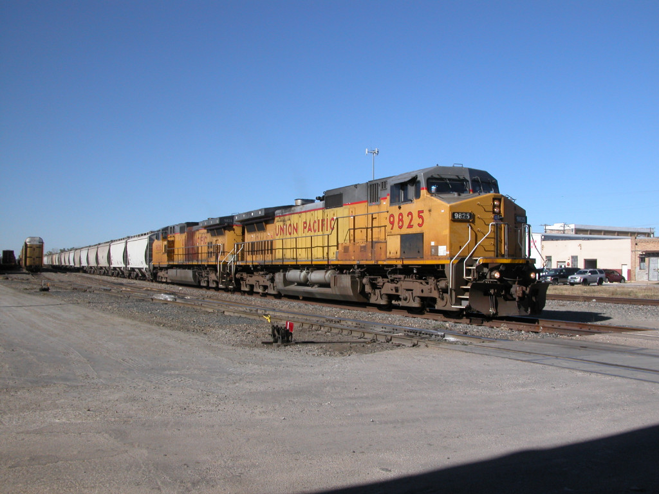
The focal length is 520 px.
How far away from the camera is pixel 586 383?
260 inches

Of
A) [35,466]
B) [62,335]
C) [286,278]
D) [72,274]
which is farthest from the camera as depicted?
[72,274]

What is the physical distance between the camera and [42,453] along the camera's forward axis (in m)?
4.12

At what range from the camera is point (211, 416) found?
5199 millimetres

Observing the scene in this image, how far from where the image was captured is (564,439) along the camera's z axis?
4590 millimetres

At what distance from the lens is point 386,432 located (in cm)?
475

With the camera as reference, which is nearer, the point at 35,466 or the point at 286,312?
the point at 35,466

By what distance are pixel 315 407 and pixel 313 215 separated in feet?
46.4

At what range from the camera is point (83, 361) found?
8.04 m

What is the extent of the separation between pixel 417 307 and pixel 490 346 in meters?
4.74

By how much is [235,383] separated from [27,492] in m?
3.28

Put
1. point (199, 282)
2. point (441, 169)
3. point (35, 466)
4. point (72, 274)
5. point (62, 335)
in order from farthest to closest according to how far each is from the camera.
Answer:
1. point (72, 274)
2. point (199, 282)
3. point (441, 169)
4. point (62, 335)
5. point (35, 466)

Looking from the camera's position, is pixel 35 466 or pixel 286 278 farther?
pixel 286 278

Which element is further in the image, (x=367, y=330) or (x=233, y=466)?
(x=367, y=330)

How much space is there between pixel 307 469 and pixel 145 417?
203 cm

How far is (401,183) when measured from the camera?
47.1 feet

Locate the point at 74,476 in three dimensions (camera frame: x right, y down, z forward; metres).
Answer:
(-1.83, 1.65, 3.71)

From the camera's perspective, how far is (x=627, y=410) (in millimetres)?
5426

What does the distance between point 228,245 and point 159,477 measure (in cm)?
2256

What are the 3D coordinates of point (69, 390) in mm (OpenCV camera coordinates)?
(-3130, 1722, 6215)

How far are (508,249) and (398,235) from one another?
9.67 feet

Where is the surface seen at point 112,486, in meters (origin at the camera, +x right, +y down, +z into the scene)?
(-1.51, 1.67, 3.59)

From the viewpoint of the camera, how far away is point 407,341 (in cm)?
991
